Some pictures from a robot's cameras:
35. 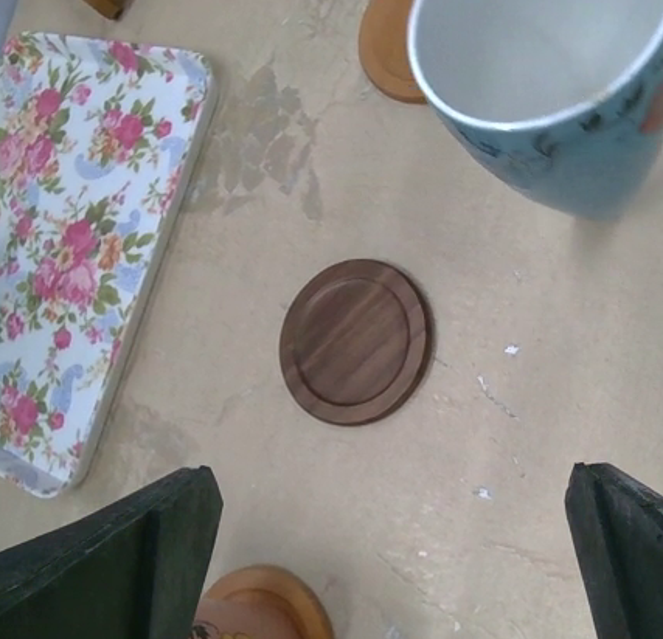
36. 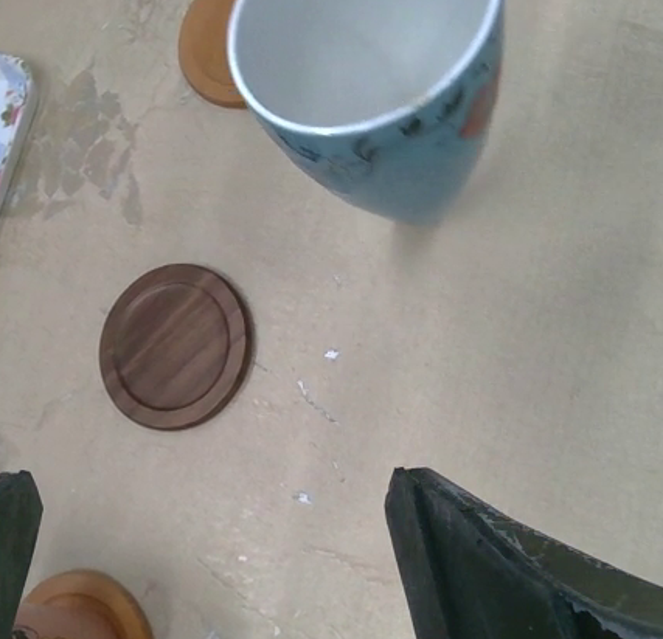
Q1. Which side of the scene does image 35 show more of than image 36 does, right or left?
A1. Left.

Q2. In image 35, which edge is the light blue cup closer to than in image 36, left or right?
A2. Right.

